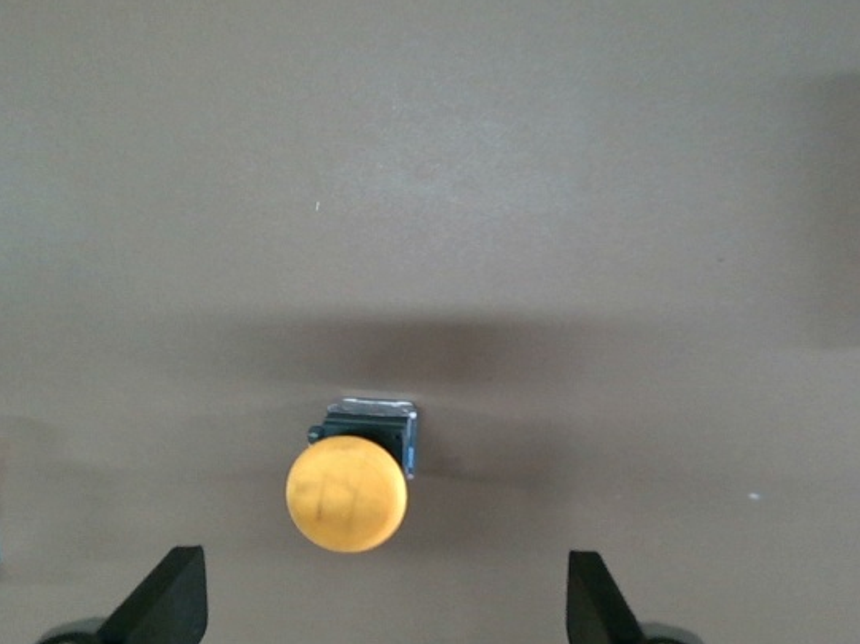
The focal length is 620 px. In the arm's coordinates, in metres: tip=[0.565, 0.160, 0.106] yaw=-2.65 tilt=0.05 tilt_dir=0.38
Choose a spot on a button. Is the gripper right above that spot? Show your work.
Button: at (347, 495)
Going straight down, the gripper lands at: (404, 513)
Offset right in the image: about -0.018 m
Offset up in the image: about 0.006 m
Image right, in the arm's axes = (cos(yaw), sin(yaw)) = (cos(-2.65), sin(-2.65)) = (-0.882, -0.472)
Image up, in the arm's axes = (-sin(yaw), cos(yaw)) = (0.472, -0.882)
Move = offset right * image right + offset up * image up = -0.018 * (-0.882, -0.472) + 0.006 * (0.472, -0.882) = (0.019, 0.003) m
Goal = tip + move = (0.565, 0.160) + (0.019, 0.003) = (0.584, 0.163) m
Distance to move = sqrt(0.019^2 + 0.003^2) = 0.019 m
Lined up (within 0.02 m)? 0.019 < 0.02, so yes
